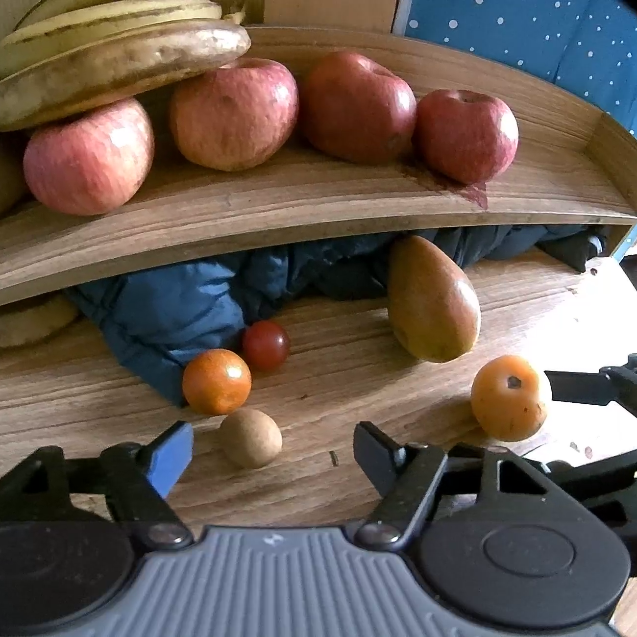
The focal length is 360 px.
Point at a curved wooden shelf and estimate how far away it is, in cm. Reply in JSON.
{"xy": [271, 220], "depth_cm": 16.3}
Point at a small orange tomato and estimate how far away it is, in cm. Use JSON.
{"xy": [217, 382], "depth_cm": 16.5}
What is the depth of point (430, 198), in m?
0.18
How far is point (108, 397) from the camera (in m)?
0.18
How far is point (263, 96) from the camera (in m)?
0.14
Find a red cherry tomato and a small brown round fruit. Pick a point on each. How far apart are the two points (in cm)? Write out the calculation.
Red cherry tomato: pixel (265, 344), depth: about 18.6 cm
Small brown round fruit: pixel (251, 438), depth: about 15.9 cm
Offset across the image: about 4.2 cm
Depth offset = 18.6 - 15.9 = 2.7 cm
Total distance = sqrt(offset across the image^2 + depth offset^2) = sqrt(4.2^2 + 2.7^2) = 5.0 cm
